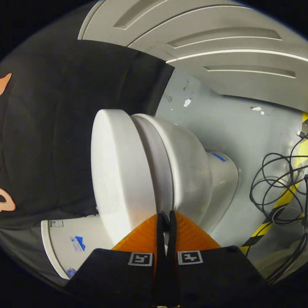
farther from viewpoint the pale grey floor seen at (240, 124) vs the black cloth wall seen at (60, 141) - the black cloth wall
d(the pale grey floor seen at (240, 124), the black cloth wall seen at (60, 141)) - 37.4 in
the stickers seen at (77, 243) camera range - 13.5 in
the spot at (257, 91) distance from the stickers seen at (77, 243) - 33.4 in
farthest of the spot at (250, 217) and the spot at (149, 103) - the spot at (149, 103)
